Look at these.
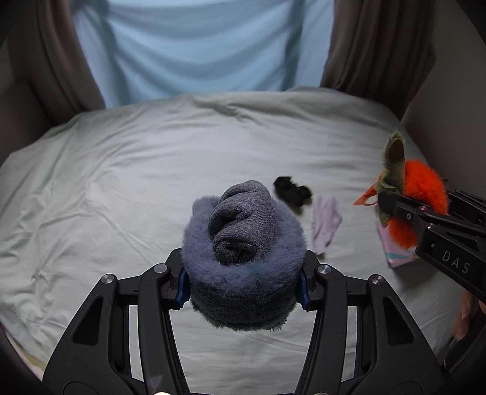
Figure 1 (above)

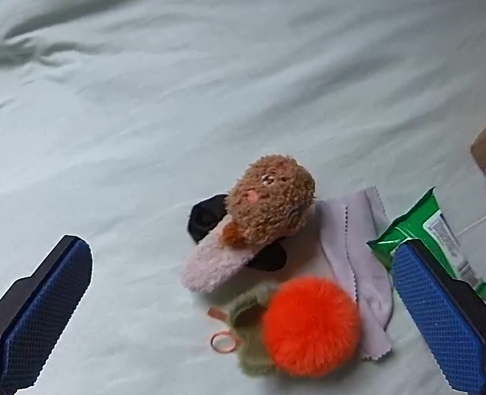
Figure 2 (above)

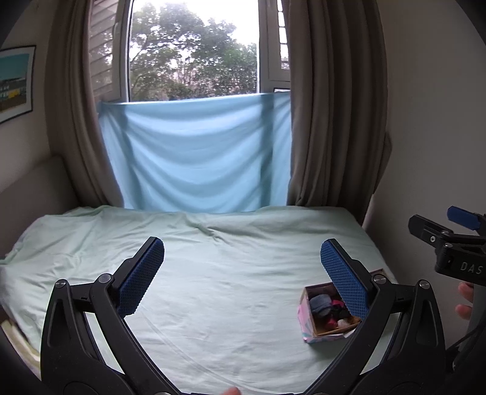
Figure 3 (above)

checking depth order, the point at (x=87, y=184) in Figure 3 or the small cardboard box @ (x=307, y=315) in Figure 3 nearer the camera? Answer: The small cardboard box @ (x=307, y=315) in Figure 3.
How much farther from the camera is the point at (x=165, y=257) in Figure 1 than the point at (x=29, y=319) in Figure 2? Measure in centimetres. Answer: 24.5 centimeters.
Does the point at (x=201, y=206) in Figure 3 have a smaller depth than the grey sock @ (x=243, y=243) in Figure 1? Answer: Nope.
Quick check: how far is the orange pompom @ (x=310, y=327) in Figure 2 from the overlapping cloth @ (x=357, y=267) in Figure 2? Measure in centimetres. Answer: Roughly 7.6 centimeters.
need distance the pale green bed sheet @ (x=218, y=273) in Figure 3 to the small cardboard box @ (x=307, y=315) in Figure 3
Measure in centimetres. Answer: Roughly 37.7 centimeters.
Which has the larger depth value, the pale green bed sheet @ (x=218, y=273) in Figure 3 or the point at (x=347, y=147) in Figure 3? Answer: The point at (x=347, y=147) in Figure 3.
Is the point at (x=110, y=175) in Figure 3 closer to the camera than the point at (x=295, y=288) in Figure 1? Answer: Nope.
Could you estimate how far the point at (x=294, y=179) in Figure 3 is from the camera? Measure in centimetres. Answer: Roughly 95.1 centimeters.
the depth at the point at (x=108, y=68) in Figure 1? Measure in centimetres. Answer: Roughly 64.5 centimeters.
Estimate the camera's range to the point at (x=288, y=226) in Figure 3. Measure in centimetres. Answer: Roughly 85.5 centimeters.
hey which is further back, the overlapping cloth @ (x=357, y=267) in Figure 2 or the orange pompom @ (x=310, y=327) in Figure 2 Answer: The overlapping cloth.
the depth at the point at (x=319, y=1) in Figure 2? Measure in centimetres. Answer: Roughly 36.3 centimeters.
